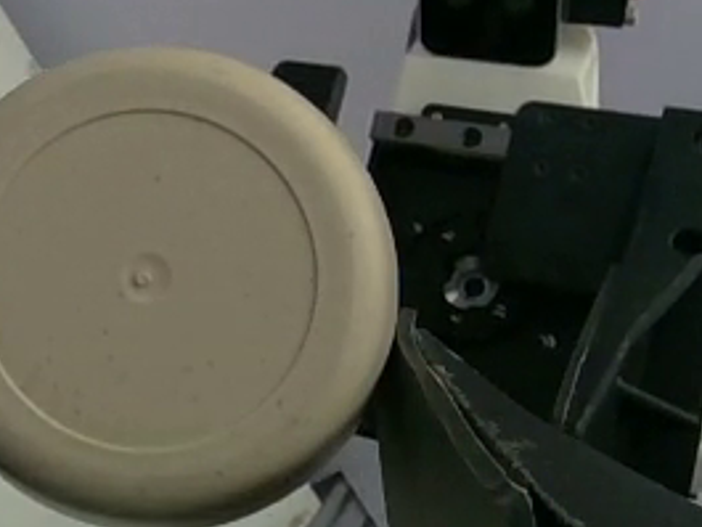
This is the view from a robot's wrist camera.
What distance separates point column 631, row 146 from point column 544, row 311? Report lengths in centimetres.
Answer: 4.9 centimetres.
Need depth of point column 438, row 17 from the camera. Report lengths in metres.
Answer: 0.315 metres.
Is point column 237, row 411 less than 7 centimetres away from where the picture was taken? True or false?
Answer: False.
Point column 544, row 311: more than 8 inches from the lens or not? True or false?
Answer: True.
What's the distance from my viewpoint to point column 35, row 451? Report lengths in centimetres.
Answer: 11.5 centimetres.
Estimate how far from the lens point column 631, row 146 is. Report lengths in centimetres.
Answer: 28.3 centimetres.
